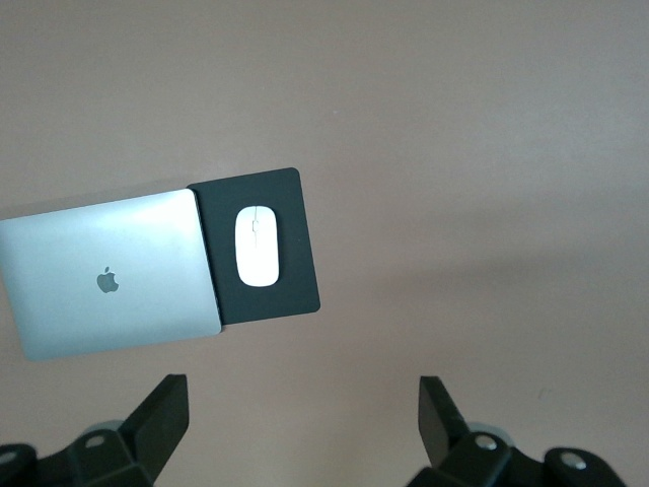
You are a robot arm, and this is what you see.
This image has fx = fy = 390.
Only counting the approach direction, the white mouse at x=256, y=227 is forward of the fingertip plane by 38.2 centimetres.
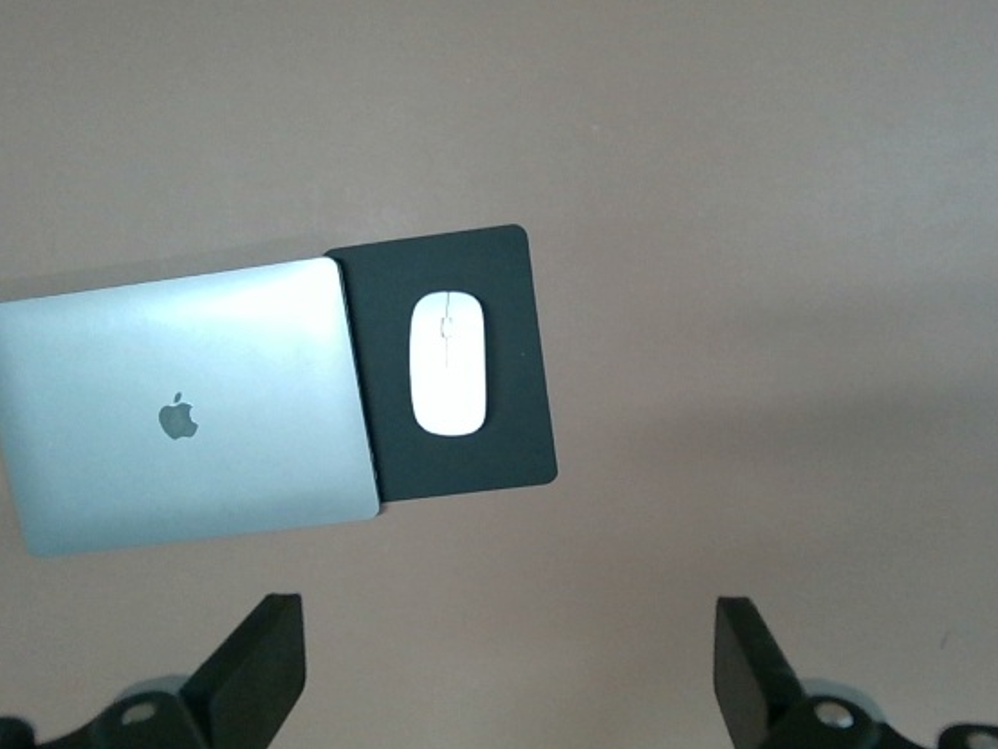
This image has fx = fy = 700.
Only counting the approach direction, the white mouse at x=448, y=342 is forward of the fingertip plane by 37.9 centimetres.
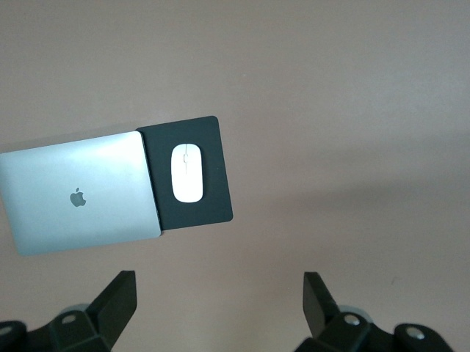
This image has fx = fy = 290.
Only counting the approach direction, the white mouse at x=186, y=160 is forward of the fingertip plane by 37.7 centimetres.
